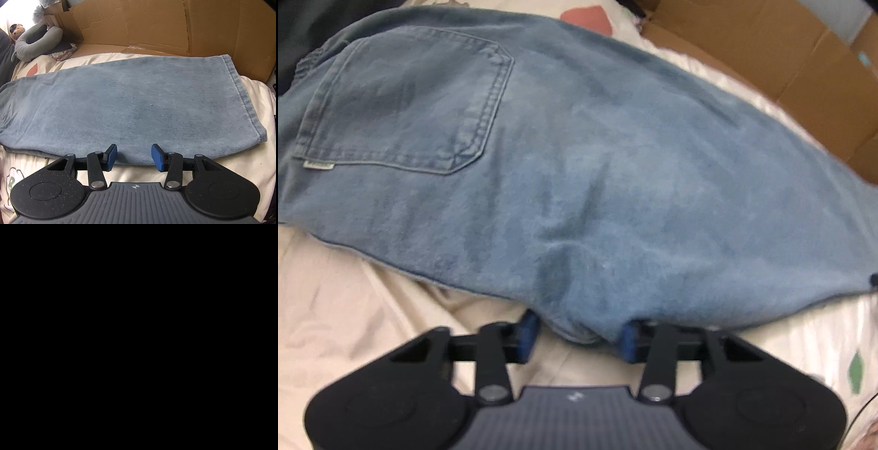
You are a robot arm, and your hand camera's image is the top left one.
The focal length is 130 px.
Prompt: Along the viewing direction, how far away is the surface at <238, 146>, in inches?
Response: It's about 5.5in away.

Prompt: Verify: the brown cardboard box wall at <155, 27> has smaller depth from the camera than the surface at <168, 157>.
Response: No.

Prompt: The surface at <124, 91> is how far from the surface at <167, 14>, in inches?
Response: 9.3in or so.

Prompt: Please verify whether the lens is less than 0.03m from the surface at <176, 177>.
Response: No.

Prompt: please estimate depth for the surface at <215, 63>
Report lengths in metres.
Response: Approximately 0.230m.

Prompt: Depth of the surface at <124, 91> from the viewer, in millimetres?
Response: I'd say 244mm.

